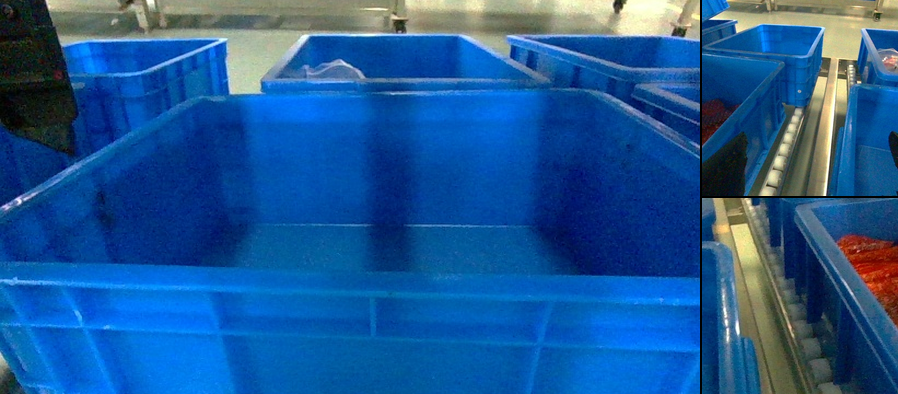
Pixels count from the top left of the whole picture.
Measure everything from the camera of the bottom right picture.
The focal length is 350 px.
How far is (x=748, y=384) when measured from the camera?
0.217 metres

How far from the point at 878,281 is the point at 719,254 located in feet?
0.618

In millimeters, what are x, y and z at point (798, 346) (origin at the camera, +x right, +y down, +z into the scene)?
(-4, 67, 488)

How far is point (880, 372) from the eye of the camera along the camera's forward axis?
0.301 m

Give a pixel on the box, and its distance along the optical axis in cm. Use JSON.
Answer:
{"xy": [727, 331], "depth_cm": 24.0}

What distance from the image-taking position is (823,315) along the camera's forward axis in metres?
0.467

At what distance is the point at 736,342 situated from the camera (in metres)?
0.234

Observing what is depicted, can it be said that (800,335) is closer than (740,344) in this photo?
No

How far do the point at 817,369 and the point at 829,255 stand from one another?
0.173 metres

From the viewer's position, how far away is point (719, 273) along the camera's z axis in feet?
0.950

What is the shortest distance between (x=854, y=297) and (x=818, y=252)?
8.6 centimetres

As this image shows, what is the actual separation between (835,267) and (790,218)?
0.166 meters

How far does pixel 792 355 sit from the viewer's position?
48.4 cm

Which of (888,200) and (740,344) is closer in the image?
(740,344)

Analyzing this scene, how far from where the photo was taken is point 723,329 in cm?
24.2

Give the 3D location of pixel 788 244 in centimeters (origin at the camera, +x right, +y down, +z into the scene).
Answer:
(-1.7, -7.4, 50.0)

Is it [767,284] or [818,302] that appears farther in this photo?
[767,284]

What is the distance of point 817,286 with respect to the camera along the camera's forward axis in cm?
43.5
